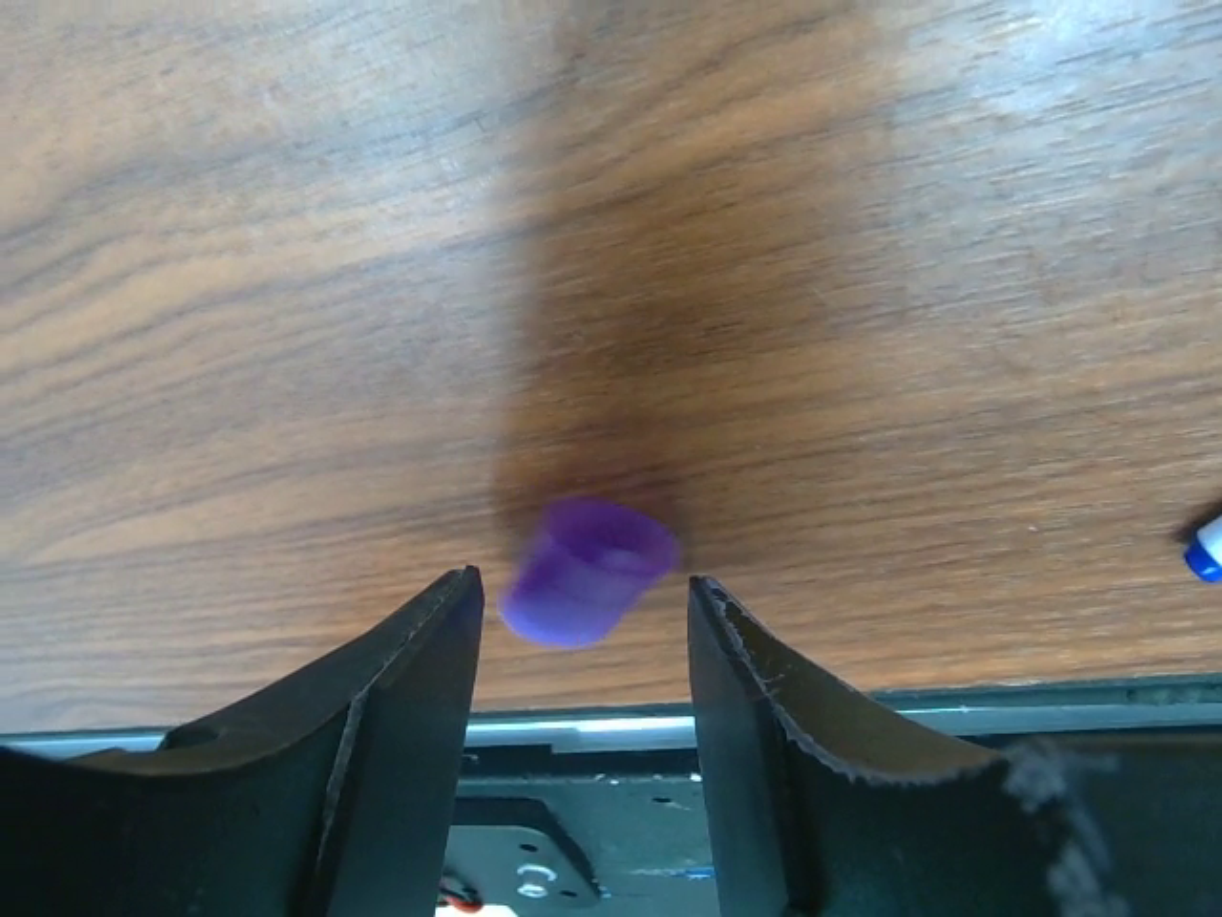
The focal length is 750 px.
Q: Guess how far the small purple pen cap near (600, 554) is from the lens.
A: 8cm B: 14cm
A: B: 14cm
